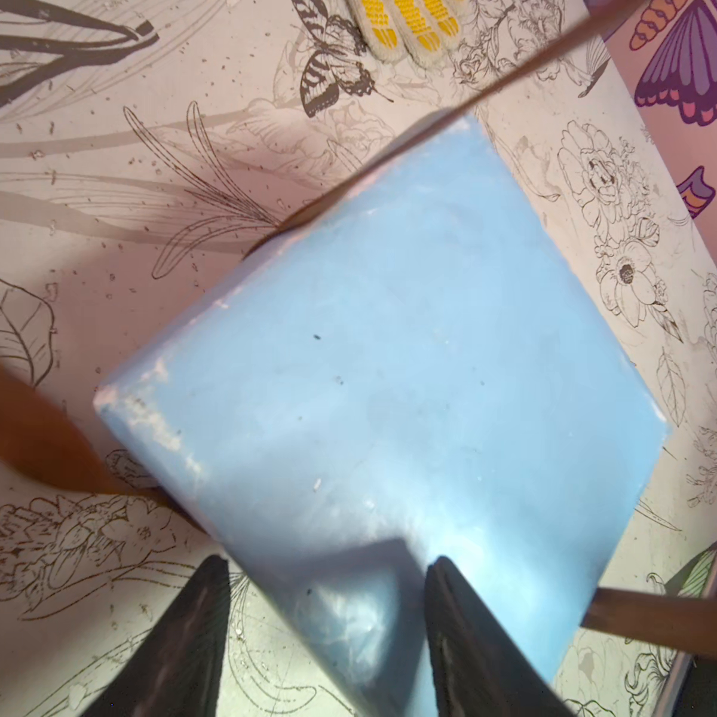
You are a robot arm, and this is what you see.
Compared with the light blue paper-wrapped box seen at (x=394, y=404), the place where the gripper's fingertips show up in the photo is lower.
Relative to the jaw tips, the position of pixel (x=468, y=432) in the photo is higher.
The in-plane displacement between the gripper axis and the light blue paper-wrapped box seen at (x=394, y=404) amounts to 1.6 centimeters to the right and 3.2 centimeters up.
